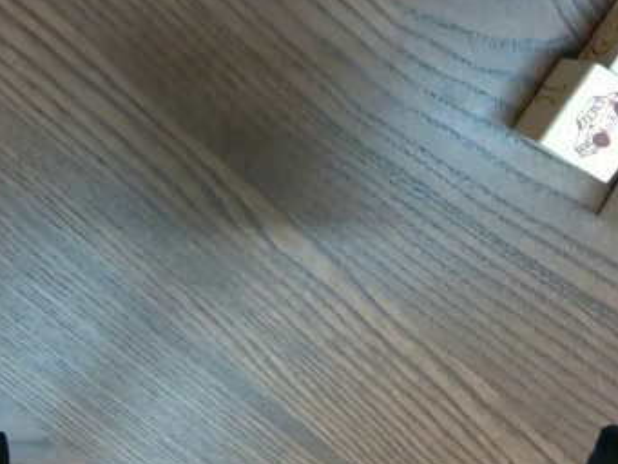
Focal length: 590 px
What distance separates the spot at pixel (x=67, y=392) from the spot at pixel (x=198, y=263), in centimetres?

My estimate is 9.2 centimetres.

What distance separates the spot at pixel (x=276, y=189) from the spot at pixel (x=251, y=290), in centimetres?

My estimate is 4.6 centimetres.

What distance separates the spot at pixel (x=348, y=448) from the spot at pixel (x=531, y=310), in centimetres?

My estimate is 10.6 centimetres.

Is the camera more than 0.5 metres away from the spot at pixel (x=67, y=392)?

No

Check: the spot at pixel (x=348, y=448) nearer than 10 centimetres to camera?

No

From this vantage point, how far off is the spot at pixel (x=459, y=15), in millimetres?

I'd say 220 millimetres.

